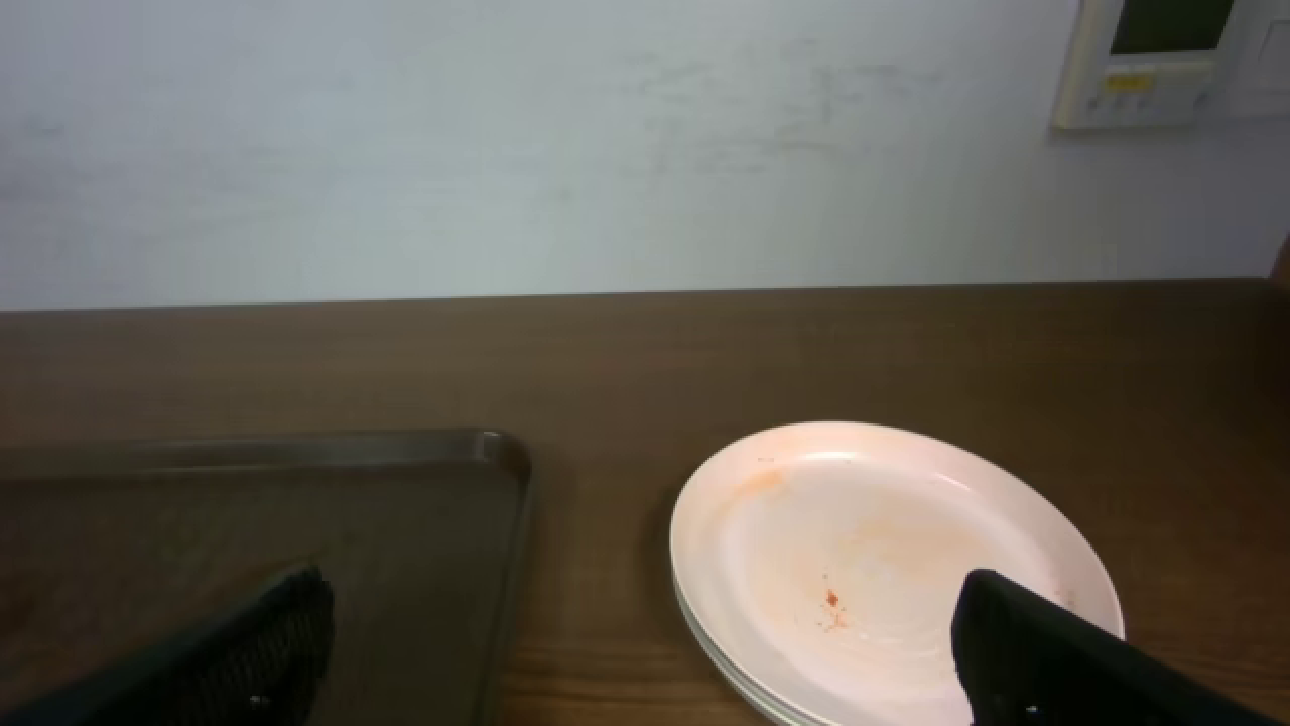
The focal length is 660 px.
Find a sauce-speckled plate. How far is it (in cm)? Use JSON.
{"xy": [839, 517], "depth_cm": 33.6}
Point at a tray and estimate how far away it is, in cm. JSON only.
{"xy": [146, 525], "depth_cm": 36.9}
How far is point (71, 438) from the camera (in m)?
0.456
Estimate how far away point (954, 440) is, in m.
0.408
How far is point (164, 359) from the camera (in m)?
0.557
